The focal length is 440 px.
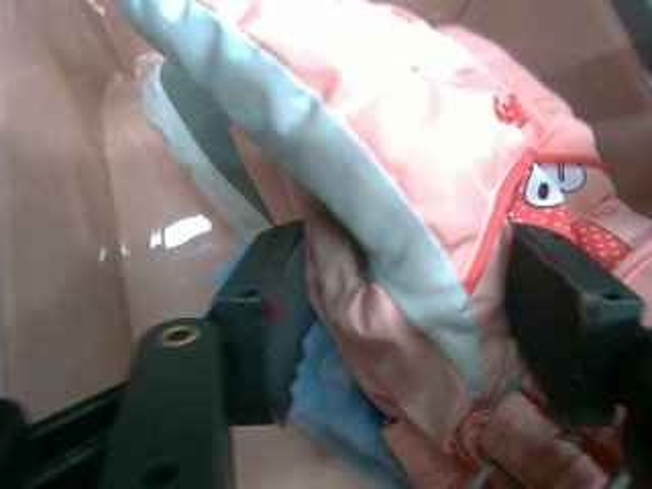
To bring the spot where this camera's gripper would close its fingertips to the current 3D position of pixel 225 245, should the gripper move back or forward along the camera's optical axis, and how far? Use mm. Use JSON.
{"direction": "forward", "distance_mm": 62}

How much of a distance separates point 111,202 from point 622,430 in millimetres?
171

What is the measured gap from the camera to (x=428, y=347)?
9.0 cm

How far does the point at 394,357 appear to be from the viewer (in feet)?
0.303

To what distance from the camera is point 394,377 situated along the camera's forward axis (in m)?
0.095

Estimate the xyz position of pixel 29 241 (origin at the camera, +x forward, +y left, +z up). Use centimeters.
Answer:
(10.7, 6.7, 0.1)

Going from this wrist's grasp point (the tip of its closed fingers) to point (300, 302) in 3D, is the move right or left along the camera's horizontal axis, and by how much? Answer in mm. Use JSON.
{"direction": "left", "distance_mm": 25}

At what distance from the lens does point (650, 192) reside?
14.1 centimetres

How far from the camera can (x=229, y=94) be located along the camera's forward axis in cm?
8.3

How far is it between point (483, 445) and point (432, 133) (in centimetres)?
6.6

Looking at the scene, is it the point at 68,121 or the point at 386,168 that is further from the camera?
the point at 68,121

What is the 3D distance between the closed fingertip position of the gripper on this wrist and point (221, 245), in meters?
0.086

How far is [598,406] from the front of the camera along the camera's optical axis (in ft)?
0.226

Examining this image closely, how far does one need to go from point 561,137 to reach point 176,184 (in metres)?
0.138

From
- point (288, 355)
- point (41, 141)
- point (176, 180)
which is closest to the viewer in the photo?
point (288, 355)

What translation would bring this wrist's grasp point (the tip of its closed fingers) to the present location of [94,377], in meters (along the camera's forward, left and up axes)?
(0.007, 0.079, -0.027)

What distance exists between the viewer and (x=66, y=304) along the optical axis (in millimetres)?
119

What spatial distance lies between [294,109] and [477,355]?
60 mm

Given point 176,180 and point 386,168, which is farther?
point 176,180

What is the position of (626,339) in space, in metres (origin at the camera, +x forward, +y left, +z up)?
(0.065, -0.047, -0.015)

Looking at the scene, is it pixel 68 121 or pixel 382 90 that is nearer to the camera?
pixel 382 90

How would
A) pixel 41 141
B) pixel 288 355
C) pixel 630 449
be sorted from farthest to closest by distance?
pixel 41 141 → pixel 288 355 → pixel 630 449

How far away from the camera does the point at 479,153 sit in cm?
8.8

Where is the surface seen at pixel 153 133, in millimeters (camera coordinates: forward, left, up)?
(185, 69, 45)

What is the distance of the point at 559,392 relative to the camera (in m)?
0.074

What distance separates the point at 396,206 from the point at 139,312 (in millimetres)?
119

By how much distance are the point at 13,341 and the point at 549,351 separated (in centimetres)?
10.2
